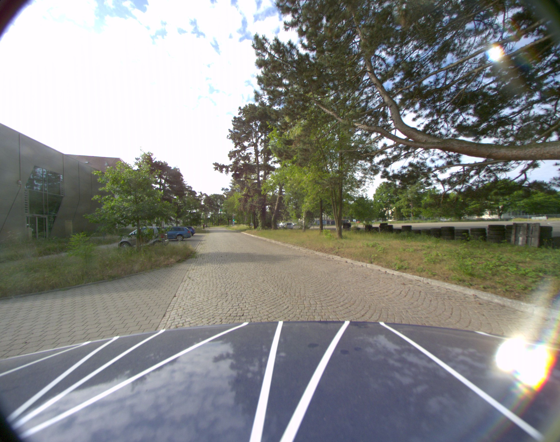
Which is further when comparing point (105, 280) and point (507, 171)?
point (507, 171)

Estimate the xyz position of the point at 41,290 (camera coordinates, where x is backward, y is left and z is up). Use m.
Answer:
(-4.80, 5.85, -1.63)

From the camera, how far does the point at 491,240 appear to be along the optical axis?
33.0 ft

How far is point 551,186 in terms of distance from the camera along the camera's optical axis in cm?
800

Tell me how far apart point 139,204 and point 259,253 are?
23.5 ft

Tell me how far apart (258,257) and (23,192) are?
942 inches

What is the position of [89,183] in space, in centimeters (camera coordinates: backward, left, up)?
(-2745, 2673, 552)

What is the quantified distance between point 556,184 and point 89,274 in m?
17.2

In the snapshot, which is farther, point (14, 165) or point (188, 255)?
point (14, 165)

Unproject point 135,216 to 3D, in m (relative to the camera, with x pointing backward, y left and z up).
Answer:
(-9.54, 7.06, 0.34)

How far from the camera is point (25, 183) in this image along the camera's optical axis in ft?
59.1

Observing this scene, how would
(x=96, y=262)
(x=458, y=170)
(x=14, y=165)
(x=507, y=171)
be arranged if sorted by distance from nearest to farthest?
(x=96, y=262) → (x=458, y=170) → (x=507, y=171) → (x=14, y=165)

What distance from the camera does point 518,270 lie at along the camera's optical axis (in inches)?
211

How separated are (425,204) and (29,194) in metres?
32.5

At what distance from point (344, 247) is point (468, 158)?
227 inches

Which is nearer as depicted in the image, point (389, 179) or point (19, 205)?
point (389, 179)

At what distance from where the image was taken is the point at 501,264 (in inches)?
222

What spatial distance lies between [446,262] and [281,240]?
38.5 feet

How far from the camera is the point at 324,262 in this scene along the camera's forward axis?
8.40m

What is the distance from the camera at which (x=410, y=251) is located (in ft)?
28.1

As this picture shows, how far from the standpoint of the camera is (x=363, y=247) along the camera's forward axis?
1002 centimetres

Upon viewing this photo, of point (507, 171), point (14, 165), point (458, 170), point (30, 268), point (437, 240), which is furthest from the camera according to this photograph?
point (14, 165)

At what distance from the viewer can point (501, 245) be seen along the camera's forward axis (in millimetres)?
7915
